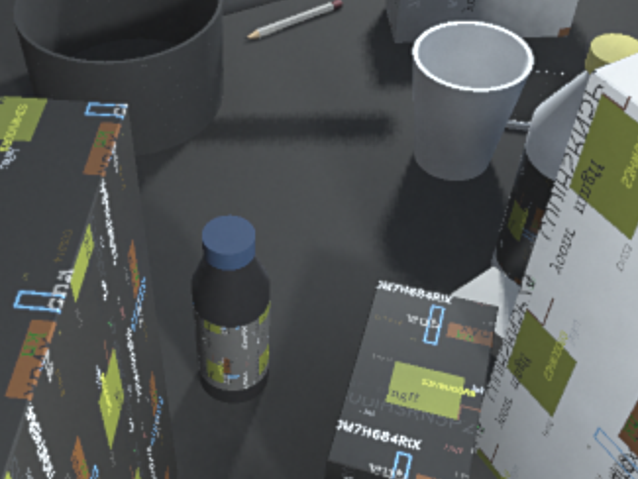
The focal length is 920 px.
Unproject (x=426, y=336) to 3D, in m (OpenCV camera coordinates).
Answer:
(0.062, 0.056, 0.541)

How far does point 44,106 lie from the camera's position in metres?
0.343

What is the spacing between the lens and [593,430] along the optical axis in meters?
0.463

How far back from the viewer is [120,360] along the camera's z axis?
369 millimetres

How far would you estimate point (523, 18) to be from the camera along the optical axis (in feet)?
2.844

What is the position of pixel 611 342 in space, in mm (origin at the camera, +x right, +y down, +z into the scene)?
(130, 46, 427)

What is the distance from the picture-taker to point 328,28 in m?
0.885

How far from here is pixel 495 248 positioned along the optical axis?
2.221ft

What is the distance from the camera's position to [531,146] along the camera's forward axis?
1.941ft

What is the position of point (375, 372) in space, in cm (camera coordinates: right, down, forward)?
(3.2, 7.5, 52.2)

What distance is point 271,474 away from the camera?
55.9 centimetres

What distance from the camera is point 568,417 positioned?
47.8cm
